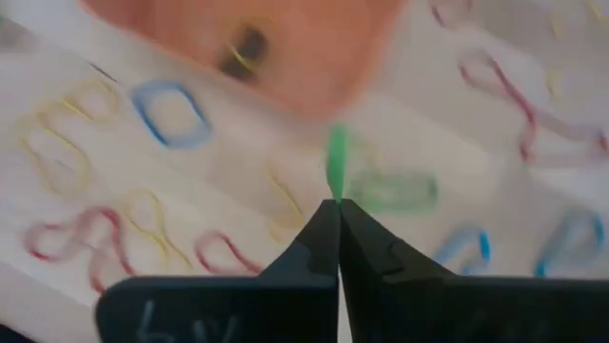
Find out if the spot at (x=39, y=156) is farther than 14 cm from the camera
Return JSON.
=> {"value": true}
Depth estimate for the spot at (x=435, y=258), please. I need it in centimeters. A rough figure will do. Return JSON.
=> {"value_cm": 27}
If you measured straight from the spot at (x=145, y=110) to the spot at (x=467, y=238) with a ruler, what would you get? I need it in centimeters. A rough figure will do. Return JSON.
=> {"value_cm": 30}
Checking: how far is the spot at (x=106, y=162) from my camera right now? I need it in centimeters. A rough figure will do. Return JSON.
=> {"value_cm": 27}
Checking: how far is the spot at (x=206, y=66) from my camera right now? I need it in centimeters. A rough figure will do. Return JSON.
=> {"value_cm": 27}
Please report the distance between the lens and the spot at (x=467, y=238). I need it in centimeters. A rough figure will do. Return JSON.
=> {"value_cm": 27}
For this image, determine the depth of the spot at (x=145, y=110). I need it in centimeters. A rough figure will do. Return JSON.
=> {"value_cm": 27}
